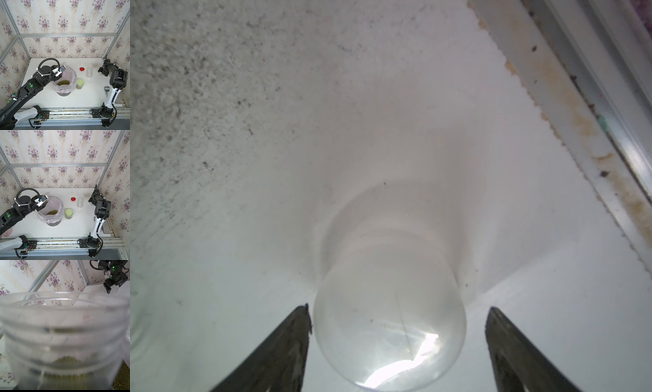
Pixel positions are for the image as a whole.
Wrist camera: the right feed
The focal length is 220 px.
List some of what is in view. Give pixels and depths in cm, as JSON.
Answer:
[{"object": "white table", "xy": [521, 211], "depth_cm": 9.7}]

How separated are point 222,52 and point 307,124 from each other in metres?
0.046

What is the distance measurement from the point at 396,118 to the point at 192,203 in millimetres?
107

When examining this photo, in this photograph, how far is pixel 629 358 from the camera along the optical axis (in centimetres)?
10.5

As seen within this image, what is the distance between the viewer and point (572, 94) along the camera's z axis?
4.01 inches

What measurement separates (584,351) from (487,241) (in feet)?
0.240

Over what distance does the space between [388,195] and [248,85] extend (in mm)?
77

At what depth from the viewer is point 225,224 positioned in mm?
111

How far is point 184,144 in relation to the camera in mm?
106

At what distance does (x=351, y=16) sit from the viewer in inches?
3.54

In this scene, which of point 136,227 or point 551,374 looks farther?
point 136,227

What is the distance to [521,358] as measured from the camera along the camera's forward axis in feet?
0.214

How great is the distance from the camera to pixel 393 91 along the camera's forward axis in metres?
0.093

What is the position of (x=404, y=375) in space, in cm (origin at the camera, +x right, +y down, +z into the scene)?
(0.6, 6.8, 8.9)

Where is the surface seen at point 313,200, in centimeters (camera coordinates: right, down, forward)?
(-3.6, 0.2, 10.4)

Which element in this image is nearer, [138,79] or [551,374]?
[551,374]

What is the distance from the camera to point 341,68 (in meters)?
0.094

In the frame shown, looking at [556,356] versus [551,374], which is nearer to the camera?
[551,374]
